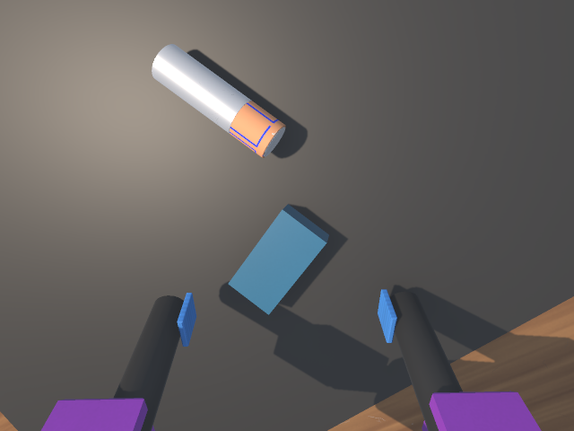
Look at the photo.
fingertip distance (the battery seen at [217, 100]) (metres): 0.078
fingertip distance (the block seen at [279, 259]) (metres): 0.017
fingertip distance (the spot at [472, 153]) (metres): 0.085
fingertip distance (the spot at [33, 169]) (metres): 0.128
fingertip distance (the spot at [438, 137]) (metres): 0.081
